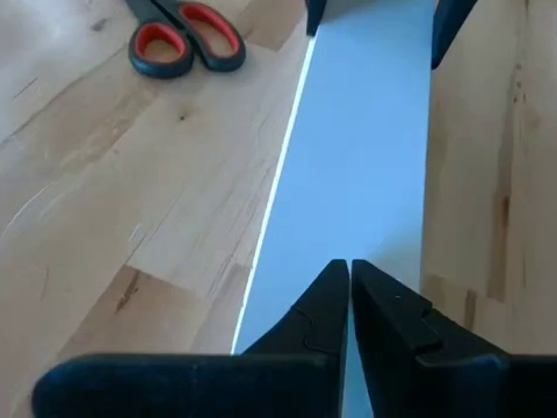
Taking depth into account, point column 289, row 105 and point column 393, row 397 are 0.201 m apart.
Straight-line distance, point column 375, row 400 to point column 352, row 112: 0.100 m.
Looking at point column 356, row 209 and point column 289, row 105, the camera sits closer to point column 356, row 209.
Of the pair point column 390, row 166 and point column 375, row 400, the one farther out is point column 390, row 166.
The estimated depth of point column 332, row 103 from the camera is 0.144 m.
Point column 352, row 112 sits 0.141 m from the camera.
